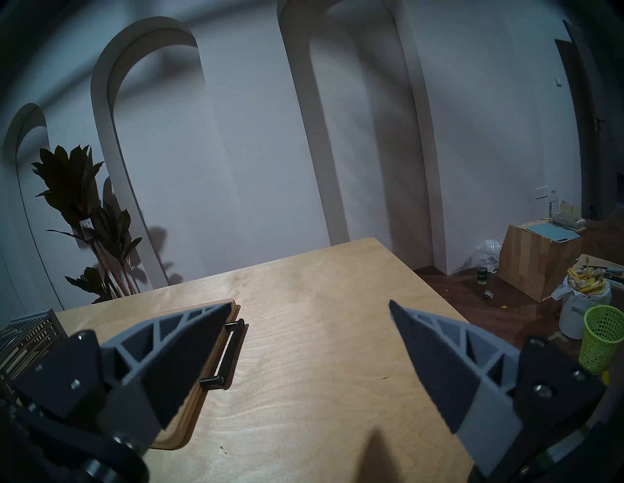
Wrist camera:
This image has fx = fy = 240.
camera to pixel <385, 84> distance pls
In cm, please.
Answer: 147.6 centimeters
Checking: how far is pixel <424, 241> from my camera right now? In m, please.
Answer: 1.802 meters
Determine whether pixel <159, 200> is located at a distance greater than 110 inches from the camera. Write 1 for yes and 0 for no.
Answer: 0
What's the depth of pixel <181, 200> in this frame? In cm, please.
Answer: 162.1 centimeters
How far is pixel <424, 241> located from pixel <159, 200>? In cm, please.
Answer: 199.9 centimeters
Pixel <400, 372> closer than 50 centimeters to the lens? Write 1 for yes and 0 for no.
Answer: 1
